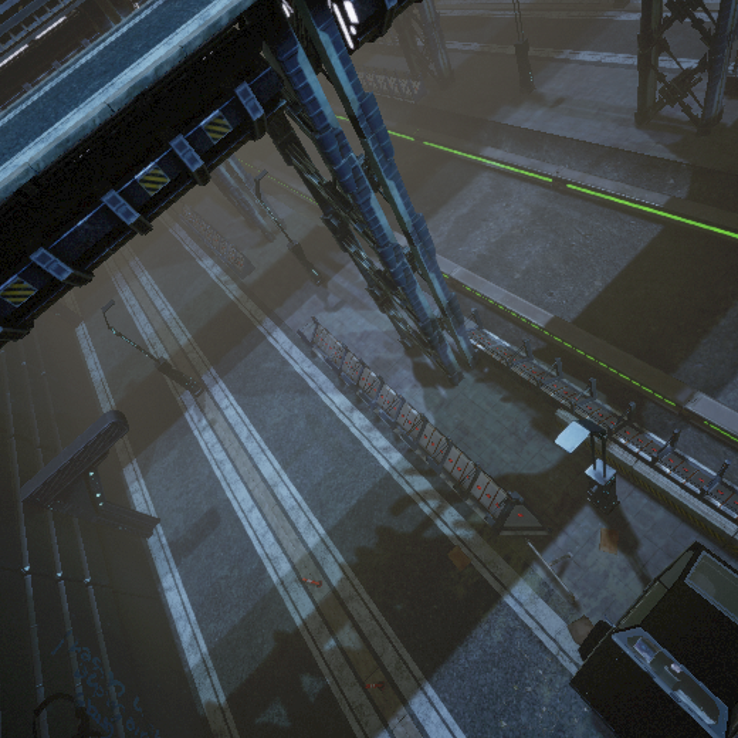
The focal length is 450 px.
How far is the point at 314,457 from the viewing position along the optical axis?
16.7 meters

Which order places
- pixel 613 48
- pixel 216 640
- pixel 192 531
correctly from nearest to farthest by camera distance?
pixel 216 640 → pixel 192 531 → pixel 613 48

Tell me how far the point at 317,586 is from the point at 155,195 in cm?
1172

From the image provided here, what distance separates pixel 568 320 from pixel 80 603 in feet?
58.5

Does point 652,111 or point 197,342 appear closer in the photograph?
point 652,111

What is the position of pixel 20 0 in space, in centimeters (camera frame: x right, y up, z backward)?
(-1168, 1239, -1552)

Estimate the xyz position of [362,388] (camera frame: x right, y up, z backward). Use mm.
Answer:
(-218, -705, -17088)

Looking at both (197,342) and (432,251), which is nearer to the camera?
(432,251)

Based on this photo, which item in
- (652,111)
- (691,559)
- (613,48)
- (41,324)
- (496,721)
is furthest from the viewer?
(41,324)

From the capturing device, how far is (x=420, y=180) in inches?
976

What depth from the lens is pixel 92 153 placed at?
6.54m

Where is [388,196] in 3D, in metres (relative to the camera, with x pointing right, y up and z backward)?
(0.45, 3.93, -10.25)

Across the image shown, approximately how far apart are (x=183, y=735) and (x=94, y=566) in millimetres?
5498

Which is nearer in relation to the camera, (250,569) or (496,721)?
(496,721)

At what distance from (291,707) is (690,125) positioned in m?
24.7

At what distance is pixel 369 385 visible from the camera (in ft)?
54.9

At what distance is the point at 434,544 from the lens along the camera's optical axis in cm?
1334

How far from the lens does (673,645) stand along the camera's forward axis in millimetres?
8210

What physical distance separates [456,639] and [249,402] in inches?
477

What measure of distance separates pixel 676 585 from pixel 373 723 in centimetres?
813

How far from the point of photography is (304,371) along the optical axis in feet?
63.2

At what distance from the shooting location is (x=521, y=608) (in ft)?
38.1

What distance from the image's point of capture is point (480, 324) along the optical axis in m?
16.3
